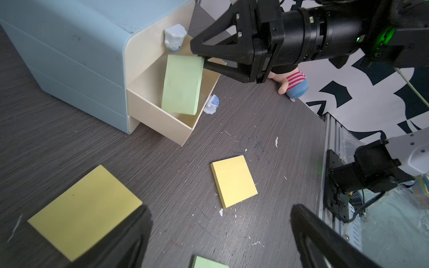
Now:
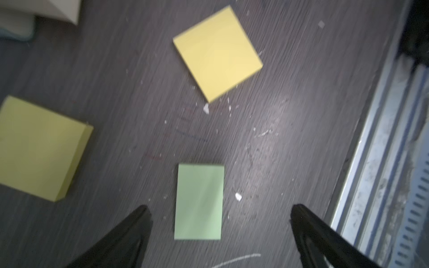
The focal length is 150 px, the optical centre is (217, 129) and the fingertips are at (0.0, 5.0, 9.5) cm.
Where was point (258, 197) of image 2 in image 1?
out of view
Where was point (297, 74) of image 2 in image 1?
[275, 203]
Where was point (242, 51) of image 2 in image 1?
[247, 181]
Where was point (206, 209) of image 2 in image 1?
out of view
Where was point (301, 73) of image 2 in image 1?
[276, 204]
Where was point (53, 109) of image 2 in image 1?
[121, 181]
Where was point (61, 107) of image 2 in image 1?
[126, 181]
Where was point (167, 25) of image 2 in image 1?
[208, 152]
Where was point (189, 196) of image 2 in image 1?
out of view
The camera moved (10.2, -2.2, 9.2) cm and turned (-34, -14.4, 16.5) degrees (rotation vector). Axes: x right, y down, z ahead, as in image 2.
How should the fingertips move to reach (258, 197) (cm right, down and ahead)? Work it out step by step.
Match in image 1: out of view, so can't triangulate
Depth ≈ 18.3 cm
Right of the camera ≈ 5.0 cm
Down from the camera ≈ 7.8 cm
Offset = (right, down, depth) - fingertips = (5.0, 7.8, 18.3) - (0.0, 5.0, 9.5) = (5.0, 2.8, 8.8) cm
Between the fingers? no
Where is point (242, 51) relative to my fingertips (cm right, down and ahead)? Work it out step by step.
Match in image 1: (247, 181)
Lens distortion: small
With the camera's turn undone = (247, 181) rotated by (34, 14.4, -16.5) degrees = (291, 73)
Shift in x = 291 - 242 = 49 px
Pixels from centre = 291 - 217 = 74 px
Depth = (focal length × move right - pixels from centre × move ahead) / shift = (150 × 10.2 - 74 × 9.2) / 49 = (1530 - 680.8) / 49 = 849.2 / 49 = 17.3 cm
Right of the camera ≈ 2.9 cm
Down from the camera ≈ -8.3 cm
Offset = (right, down, depth) - fingertips = (2.9, -8.3, 17.3) - (0.0, 5.0, 9.5) = (2.9, -13.3, 7.8) cm
Between the fingers? no
